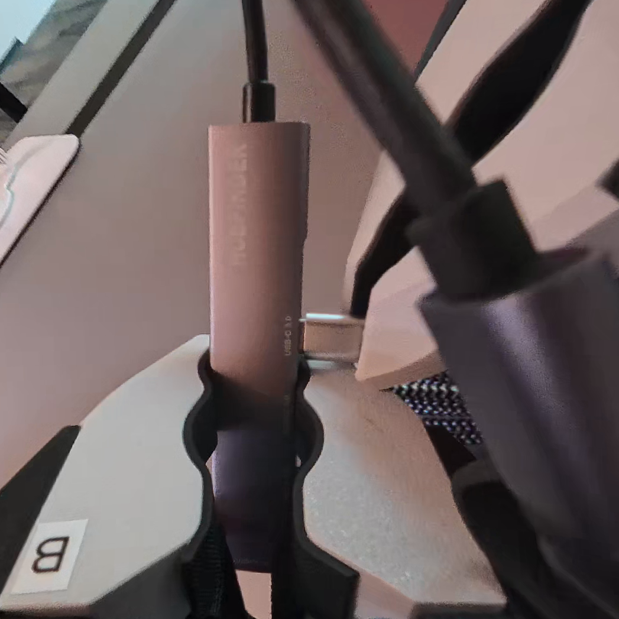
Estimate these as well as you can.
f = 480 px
How far does the camera sit from the spot at pixel (32, 523)? Report lengths in centimetres. about 6.5 cm
How far does the camera sit from the spot at pixel (124, 190)? Report lengths in centimetres. about 36.0 cm
How far does the camera sit from the spot at pixel (329, 297)? Report lengths in centimetres. about 21.5 cm
How far does the camera sit from the spot at pixel (297, 514)? Report lengths in centimetres. about 7.2 cm
